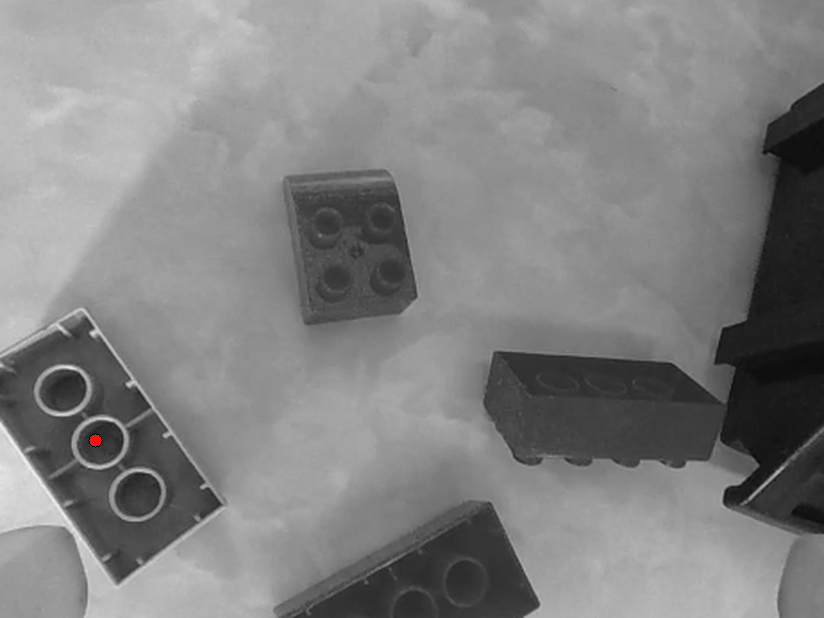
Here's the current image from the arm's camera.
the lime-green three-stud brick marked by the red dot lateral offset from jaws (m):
0.085 to the left
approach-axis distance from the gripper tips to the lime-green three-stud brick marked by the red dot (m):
0.075
